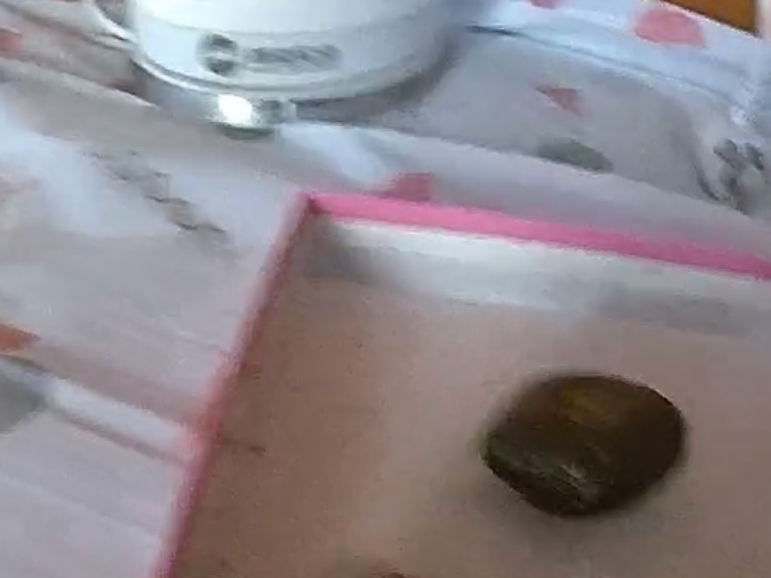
When adding a border on one side to centre the dark oval fruit at [587, 444], which side is left without a border, right or left?
left
Where, right or left, would the shallow pink-rimmed tray at [580, 236] be in a left-right mirrored copy of the picture?
left
